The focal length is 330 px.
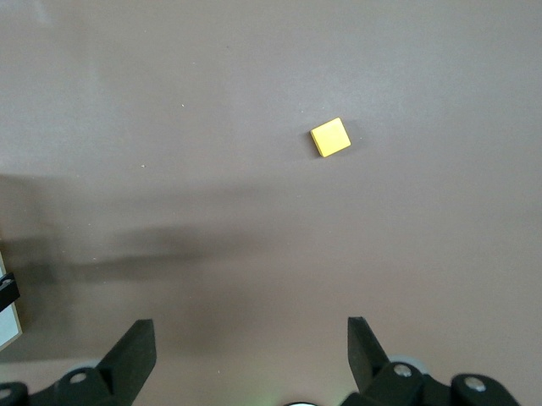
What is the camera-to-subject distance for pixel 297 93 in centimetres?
57.4

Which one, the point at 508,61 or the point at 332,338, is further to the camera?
the point at 332,338

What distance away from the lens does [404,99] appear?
22.31 inches

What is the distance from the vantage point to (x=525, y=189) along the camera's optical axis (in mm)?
584

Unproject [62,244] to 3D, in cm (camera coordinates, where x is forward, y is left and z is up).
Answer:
(64.7, 42.0, -7.9)

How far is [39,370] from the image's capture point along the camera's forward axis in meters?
0.705

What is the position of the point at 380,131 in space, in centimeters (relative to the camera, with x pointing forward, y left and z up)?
(57.9, -19.0, 12.9)

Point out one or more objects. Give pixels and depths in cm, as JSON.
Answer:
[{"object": "block", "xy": [330, 137], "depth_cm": 54.8}]

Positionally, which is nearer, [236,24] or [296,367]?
[236,24]

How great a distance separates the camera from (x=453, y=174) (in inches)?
23.07

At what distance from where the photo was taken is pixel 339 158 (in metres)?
0.591

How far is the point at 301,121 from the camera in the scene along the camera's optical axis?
22.93 inches

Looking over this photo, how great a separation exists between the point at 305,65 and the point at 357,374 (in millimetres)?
528

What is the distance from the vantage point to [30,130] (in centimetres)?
60.8

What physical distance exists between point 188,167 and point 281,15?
1.014 feet

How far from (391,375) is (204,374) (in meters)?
0.683

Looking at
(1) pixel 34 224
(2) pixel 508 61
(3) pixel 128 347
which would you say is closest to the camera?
(3) pixel 128 347

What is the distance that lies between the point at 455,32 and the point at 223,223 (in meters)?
0.520
